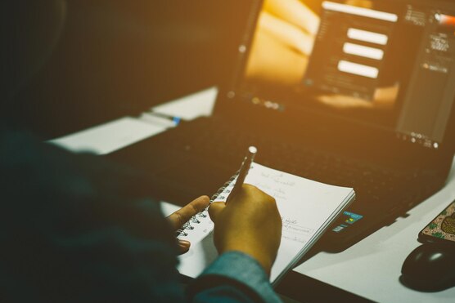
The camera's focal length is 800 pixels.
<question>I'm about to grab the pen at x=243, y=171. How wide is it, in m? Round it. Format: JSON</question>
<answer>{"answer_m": 0.01}</answer>
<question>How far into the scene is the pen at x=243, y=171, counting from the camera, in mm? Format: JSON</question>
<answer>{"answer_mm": 860}</answer>
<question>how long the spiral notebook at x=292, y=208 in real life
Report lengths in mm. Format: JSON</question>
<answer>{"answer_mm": 207}</answer>
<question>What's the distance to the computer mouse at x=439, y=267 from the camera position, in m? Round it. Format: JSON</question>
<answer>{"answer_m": 0.81}</answer>
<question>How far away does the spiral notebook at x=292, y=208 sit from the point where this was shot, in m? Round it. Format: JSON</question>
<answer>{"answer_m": 0.91}</answer>
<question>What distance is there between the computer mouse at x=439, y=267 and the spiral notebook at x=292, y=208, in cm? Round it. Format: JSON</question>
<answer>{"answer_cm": 18}</answer>
